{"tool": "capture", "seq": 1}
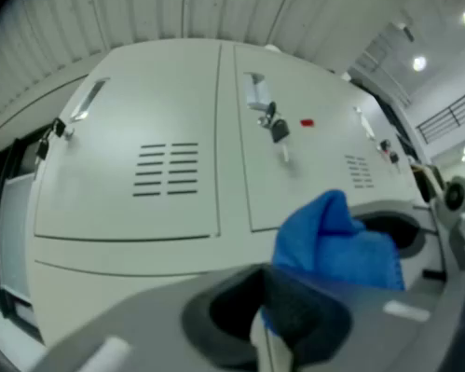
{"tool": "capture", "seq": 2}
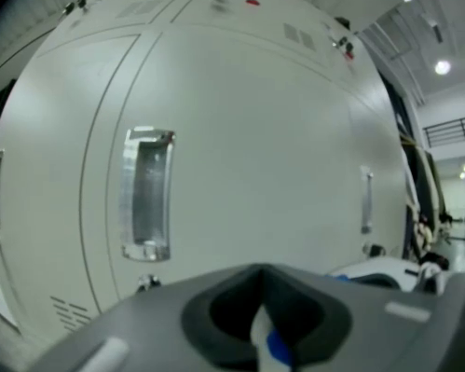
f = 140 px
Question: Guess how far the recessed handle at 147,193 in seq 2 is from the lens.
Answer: Approximately 10.9 centimetres.

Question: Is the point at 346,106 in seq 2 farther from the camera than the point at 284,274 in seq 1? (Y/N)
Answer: Y.

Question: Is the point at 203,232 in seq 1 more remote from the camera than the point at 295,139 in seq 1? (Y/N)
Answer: N.

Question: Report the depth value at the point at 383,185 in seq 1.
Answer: Approximately 18.5 centimetres.

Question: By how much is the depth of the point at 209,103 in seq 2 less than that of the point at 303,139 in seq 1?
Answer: 5.9 centimetres.

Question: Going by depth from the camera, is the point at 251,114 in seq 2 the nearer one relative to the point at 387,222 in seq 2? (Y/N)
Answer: Y.

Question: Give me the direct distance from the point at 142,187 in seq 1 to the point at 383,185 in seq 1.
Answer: Approximately 39.4 centimetres.

